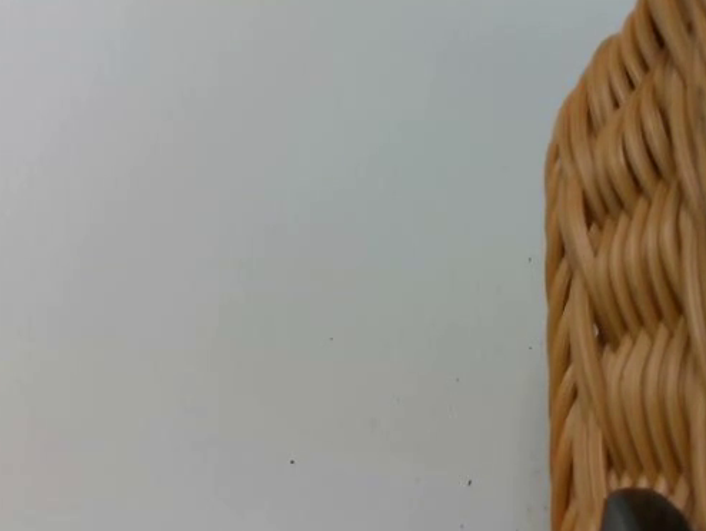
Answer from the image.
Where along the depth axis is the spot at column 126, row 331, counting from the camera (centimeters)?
23
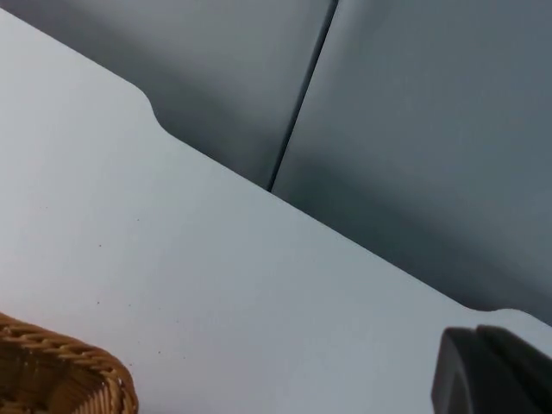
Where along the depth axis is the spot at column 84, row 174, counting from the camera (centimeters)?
47
